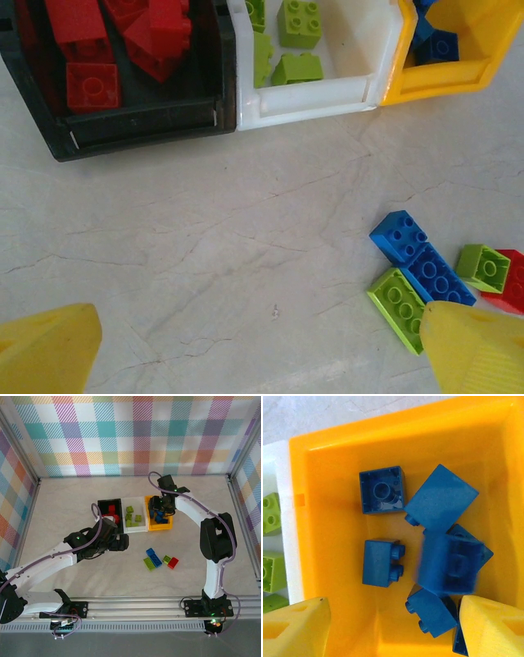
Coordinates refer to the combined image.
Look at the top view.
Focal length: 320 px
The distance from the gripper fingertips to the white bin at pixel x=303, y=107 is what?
about 18.2cm
